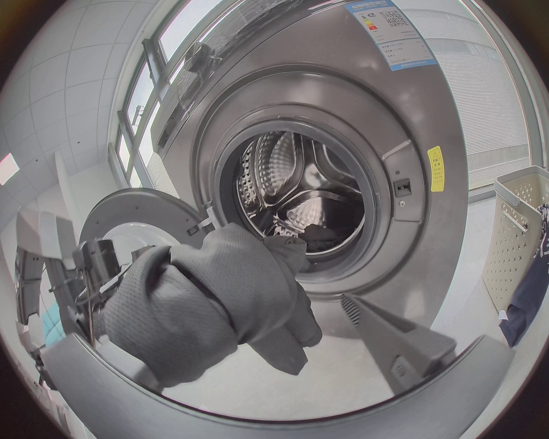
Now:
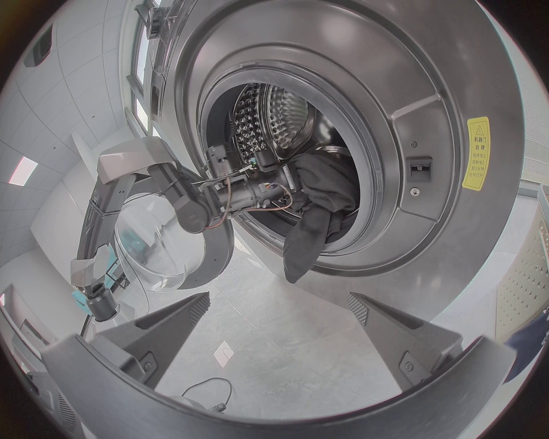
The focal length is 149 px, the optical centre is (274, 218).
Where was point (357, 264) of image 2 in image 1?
[363, 281]
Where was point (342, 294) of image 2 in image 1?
[347, 322]
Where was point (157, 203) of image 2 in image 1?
[153, 236]
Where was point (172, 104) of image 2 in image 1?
[188, 138]
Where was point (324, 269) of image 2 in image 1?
[330, 297]
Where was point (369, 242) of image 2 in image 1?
[373, 254]
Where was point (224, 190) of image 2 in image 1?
moved
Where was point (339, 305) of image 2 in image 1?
[343, 337]
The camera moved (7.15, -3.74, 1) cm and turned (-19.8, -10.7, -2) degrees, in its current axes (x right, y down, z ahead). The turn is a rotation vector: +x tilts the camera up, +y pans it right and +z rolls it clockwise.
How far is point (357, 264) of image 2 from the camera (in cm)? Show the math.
Same point in image 1: (363, 281)
Lens distortion: too large to triangulate
Depth by eye ≈ 22.8 cm
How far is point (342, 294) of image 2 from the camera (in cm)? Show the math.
Same point in image 1: (347, 322)
Lens distortion: too large to triangulate
Depth by eye ≈ 35.1 cm
